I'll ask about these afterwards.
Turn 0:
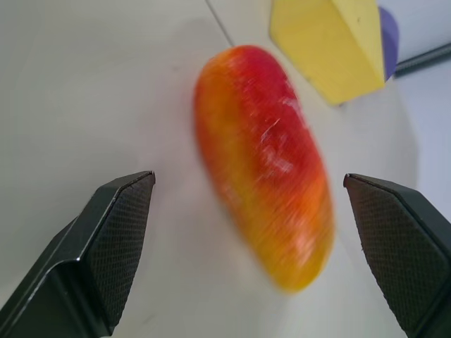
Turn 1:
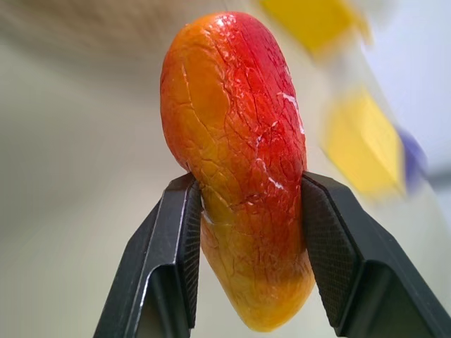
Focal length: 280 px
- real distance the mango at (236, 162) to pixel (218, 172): 6 mm
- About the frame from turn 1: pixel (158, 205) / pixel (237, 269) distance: 33 mm
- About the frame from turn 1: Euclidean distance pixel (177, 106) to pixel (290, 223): 48 mm
